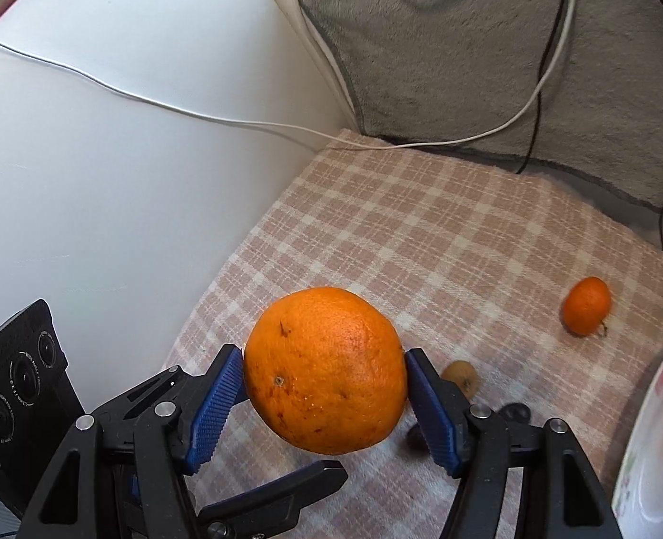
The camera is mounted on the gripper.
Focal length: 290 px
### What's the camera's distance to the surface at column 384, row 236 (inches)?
The surface at column 384, row 236 sits 9.8 inches from the camera.

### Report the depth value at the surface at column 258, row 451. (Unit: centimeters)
The surface at column 258, row 451 appears at a camera distance of 19.6 centimeters.

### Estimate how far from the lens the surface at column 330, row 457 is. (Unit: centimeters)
From the viewpoint of this photo, the surface at column 330, row 457 is 17.3 centimeters away.

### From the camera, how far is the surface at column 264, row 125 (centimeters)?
Relative to the camera, the surface at column 264, row 125 sits at a depth of 28.3 centimeters.

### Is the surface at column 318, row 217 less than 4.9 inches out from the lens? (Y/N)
N

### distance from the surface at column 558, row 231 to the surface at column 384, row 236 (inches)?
The distance from the surface at column 558, row 231 to the surface at column 384, row 236 is 5.9 inches.

